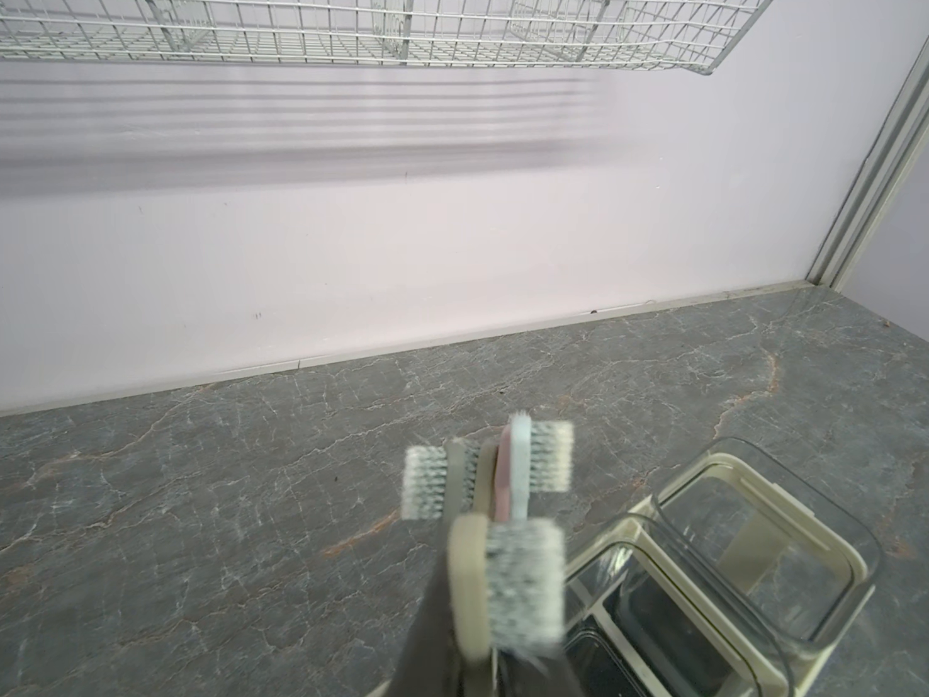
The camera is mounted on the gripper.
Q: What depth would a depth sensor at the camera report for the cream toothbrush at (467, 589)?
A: 6.8 cm
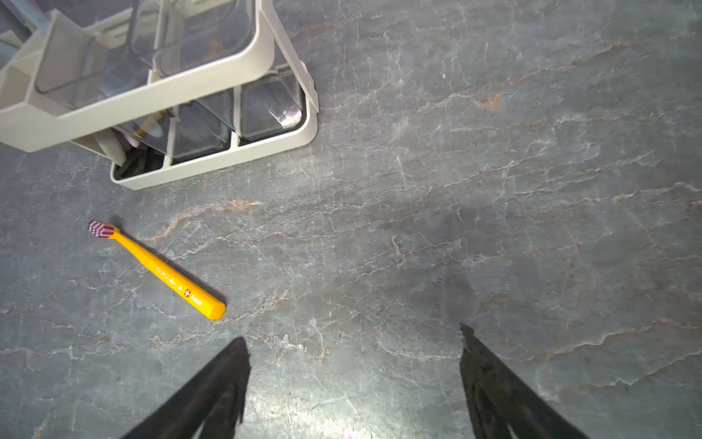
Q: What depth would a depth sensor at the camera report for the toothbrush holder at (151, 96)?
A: 16.4 cm
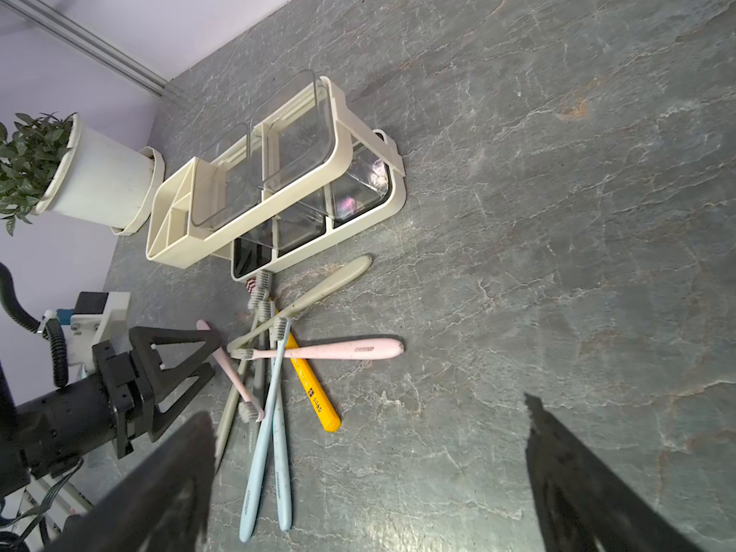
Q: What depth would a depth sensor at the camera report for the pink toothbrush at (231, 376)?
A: 37.3 cm
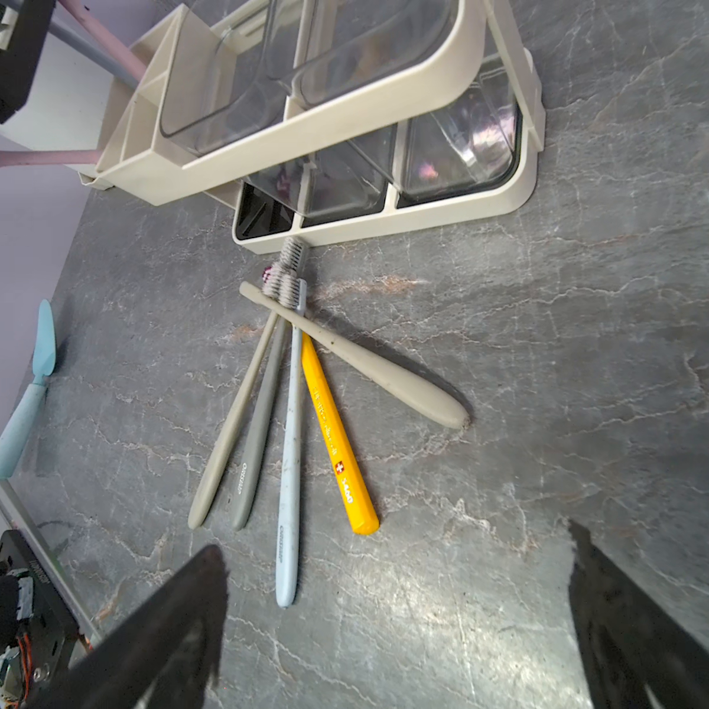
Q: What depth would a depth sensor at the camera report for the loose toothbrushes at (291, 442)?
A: 24.2 cm
